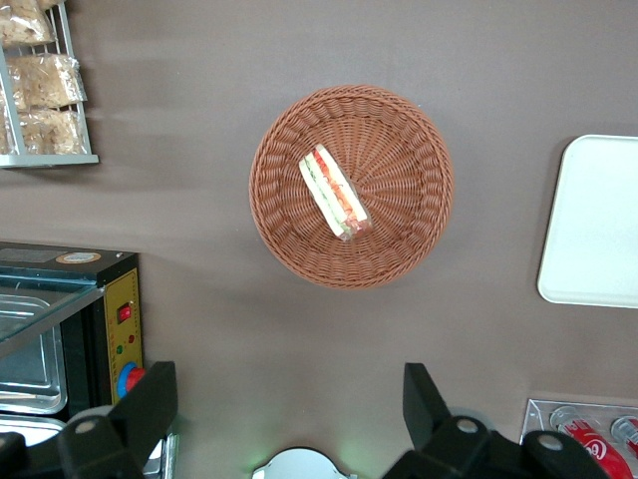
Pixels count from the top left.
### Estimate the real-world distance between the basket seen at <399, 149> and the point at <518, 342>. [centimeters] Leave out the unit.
39

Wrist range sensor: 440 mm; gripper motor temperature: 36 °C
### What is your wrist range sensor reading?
440 mm

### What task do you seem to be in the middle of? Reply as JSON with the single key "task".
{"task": "handling packaged food and drinks on a table, possibly moving items between containers"}

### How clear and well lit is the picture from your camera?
The picture is reasonably sharp and evenly lit, with soft shadows on the grey surface.

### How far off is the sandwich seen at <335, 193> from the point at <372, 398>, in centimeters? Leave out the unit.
40

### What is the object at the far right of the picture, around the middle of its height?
It is a flat, pale rectangular tray with rounded corners.

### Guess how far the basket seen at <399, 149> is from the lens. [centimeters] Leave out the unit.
58

